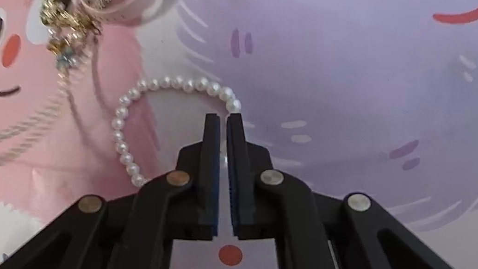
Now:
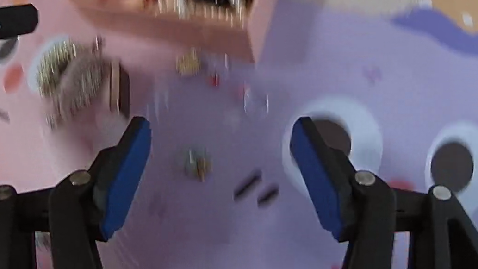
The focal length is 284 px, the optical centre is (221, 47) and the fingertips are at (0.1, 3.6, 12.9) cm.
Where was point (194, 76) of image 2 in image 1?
out of view
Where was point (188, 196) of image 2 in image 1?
[266, 9]
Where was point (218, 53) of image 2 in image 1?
out of view
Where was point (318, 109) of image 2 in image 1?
out of view
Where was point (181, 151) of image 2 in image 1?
out of view
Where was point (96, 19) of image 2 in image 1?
out of view
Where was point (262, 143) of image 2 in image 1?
out of view
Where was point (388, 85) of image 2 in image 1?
out of view
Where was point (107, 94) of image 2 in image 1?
out of view
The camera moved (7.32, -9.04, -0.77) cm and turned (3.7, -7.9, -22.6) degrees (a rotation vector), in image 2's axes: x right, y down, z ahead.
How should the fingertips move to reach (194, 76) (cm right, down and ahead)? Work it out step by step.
Same point in image 1: out of view, so can't triangulate
Depth by eye ≈ 21.2 cm
Right of the camera = (x - centre x) × depth / focal length = (194 - 221) × 21.2 / 284 = -2.0 cm
Down from the camera = (y - centre y) × depth / focal length = (76 - 47) × 21.2 / 284 = 2.2 cm
From the fingertips = (right, down, depth) - fingertips = (-2.0, 2.2, 21.2) - (0.1, 3.6, 12.9) = (-2.1, -1.4, 8.3) cm
Would closing now pinch that exact spot? no
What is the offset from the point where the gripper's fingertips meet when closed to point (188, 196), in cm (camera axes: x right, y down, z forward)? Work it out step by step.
Same point in image 1: (266, 9)
Lens distortion: too large to triangulate
Depth by eye ≈ 16.7 cm
Right of the camera ≈ -2.2 cm
Down from the camera ≈ 9.7 cm
From the fingertips = (right, down, depth) - fingertips = (-2.2, 9.7, 16.7) - (0.1, 3.6, 12.9) = (-2.3, 6.1, 3.8) cm
Would closing now pinch that exact spot? no
